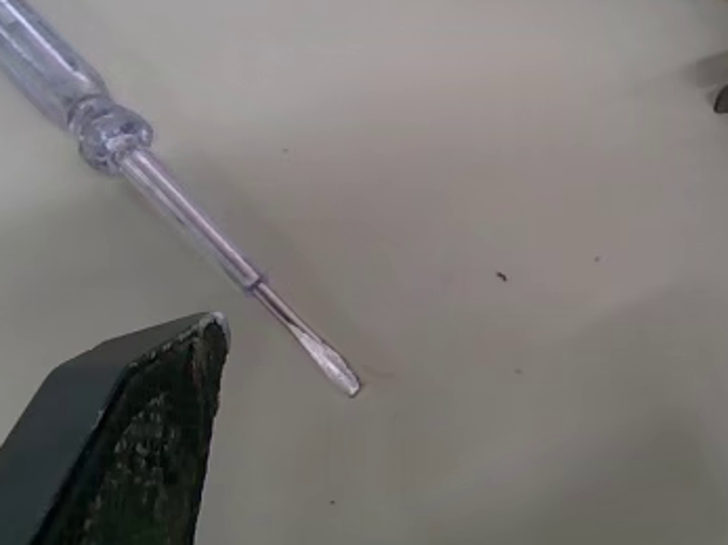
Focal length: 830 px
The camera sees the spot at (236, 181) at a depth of 13.8 cm.
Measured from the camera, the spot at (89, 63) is 14.9 cm away.
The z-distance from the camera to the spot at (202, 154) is 14.1 cm.
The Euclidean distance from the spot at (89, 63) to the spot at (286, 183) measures 4.4 cm.
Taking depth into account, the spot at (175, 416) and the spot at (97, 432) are 1.8 cm apart.
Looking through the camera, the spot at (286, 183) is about 13.8 cm away.
